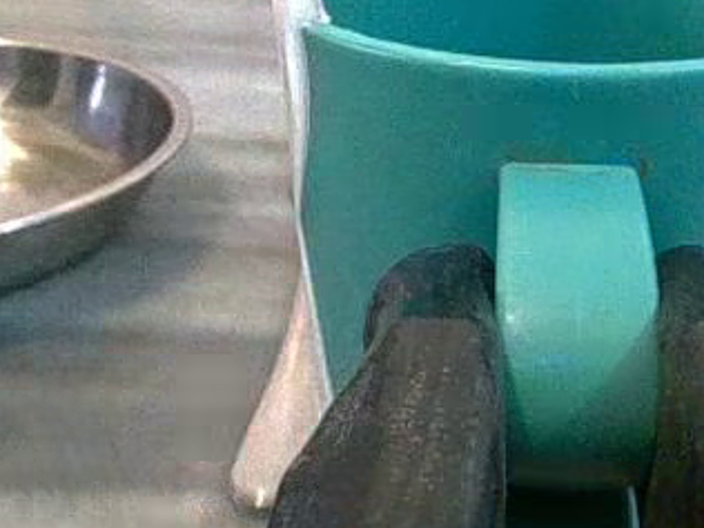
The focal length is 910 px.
- Guess how far the spot at pixel x=482, y=18 is from the lens. Measure in centimeters.
- 17.2 cm
- The spot at pixel x=379, y=7 to the spot at pixel x=482, y=18, how far in centimeters?
- 2.2 cm
- Can you measure the spot at pixel x=613, y=143 to the spot at pixel x=364, y=145 in centimeters?
- 3.1 cm
- Tell me if the spot at pixel x=90, y=379 is farther away than the spot at pixel x=364, y=145.
- yes
- Report the depth value at the spot at pixel x=613, y=143. Measure in centimeters.
- 9.5 cm
- Which is farther out, the spot at pixel x=379, y=7 or the spot at pixel x=295, y=74?
- the spot at pixel x=379, y=7
